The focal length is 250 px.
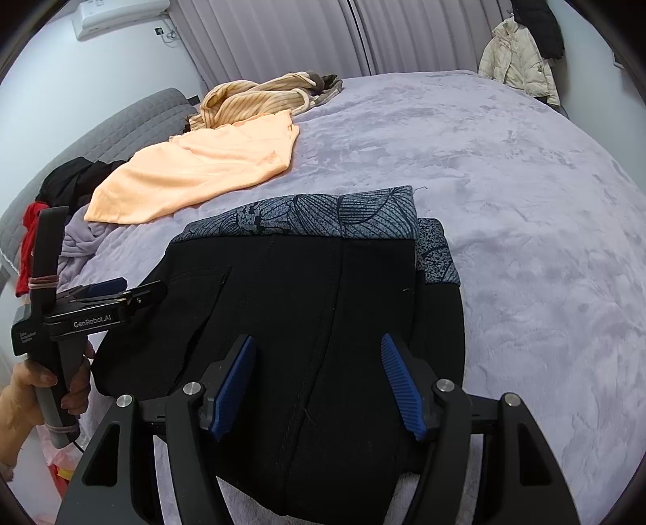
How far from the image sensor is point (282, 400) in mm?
99

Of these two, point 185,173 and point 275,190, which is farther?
point 185,173

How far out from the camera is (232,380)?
0.265 ft

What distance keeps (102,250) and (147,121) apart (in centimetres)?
120.1

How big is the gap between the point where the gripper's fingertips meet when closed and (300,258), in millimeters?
53

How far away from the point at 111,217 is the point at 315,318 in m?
0.772

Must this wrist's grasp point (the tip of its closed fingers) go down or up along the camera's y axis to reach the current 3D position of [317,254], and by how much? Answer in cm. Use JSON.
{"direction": "up", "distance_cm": 4.9}

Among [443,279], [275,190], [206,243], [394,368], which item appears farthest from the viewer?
[275,190]

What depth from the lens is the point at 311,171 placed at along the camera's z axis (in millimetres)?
354

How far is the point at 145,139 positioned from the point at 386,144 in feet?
5.065

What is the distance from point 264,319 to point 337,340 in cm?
4.4

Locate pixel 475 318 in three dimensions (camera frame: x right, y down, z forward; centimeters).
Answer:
(10.0, 2.7, 13.1)

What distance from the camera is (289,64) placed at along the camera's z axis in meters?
1.358

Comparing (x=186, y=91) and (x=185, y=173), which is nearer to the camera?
(x=185, y=173)

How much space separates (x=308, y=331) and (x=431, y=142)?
350 millimetres

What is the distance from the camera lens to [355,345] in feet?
0.363

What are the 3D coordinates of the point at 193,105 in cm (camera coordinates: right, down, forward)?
(-108.0, -151.0, 162.1)

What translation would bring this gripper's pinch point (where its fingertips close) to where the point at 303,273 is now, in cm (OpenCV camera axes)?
(-0.8, -3.8, 1.5)

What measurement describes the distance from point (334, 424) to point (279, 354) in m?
0.044

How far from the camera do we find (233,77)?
1.527 metres

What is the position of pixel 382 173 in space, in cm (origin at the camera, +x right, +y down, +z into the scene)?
(8.5, -13.1, 29.0)

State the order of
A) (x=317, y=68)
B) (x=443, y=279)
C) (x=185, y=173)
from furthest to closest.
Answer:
(x=317, y=68), (x=185, y=173), (x=443, y=279)

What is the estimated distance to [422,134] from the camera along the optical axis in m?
0.335

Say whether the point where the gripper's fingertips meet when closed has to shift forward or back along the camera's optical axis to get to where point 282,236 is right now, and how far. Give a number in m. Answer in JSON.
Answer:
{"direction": "forward", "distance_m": 0.039}

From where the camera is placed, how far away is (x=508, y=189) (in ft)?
0.648

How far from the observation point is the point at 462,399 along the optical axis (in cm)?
6.2
